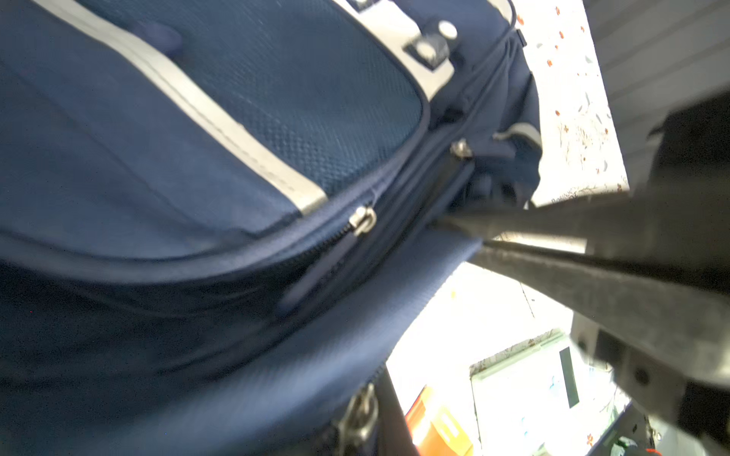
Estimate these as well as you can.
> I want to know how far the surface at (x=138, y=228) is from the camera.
Around 6.4cm.
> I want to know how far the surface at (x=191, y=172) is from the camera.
Around 7.2cm.
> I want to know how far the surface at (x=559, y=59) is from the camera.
Around 39.9cm.
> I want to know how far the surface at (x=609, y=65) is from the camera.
Around 49.3cm.
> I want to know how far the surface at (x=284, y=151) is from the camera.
Around 8.6cm.
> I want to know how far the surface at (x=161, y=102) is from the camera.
Around 7.9cm.
